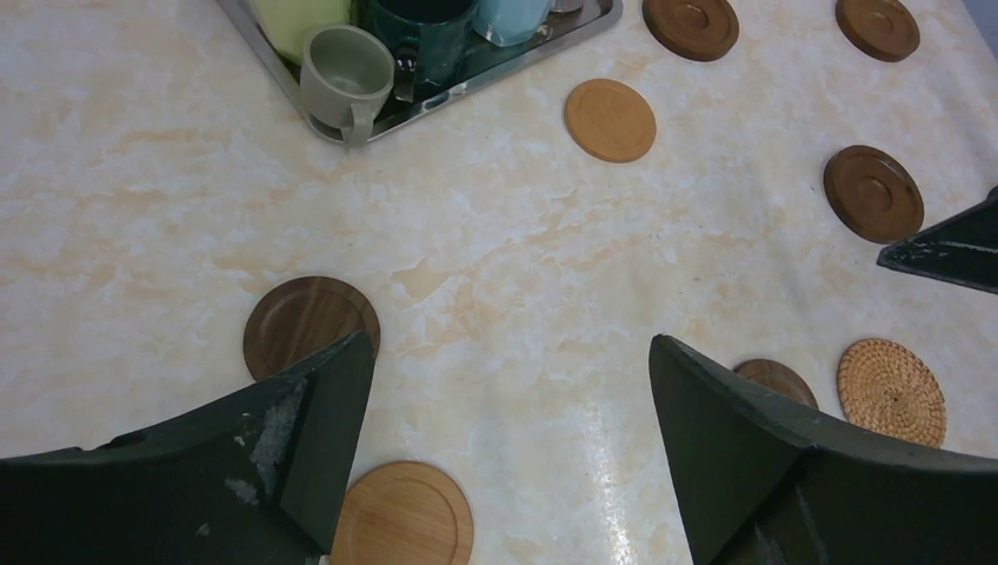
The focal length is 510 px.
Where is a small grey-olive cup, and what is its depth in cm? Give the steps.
Location: (347, 65)
Edge pixels: (322, 122), (364, 32)
Apparent size = √((364 - 322)² + (122 - 32)²) = 99 px
Actual size ≈ 7.5 cm
Distance = focal length · actual size / apparent size = 510 · 7.5 / 99 = 38.6 cm
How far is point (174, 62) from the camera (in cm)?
40.2
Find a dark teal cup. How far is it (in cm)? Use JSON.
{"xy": [420, 28], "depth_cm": 36.3}
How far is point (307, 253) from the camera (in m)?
0.374
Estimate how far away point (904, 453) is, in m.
0.066
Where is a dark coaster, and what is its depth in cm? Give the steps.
Location: (313, 311)
Edge pixels: (243, 337), (372, 309)
Apparent size = √((372 - 243)² + (337 - 309)²) = 132 px
Actual size ≈ 8.6 cm
Distance = focal length · actual size / apparent size = 510 · 8.6 / 132 = 33.2 cm
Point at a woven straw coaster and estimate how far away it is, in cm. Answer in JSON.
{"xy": [892, 400], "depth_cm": 43.7}
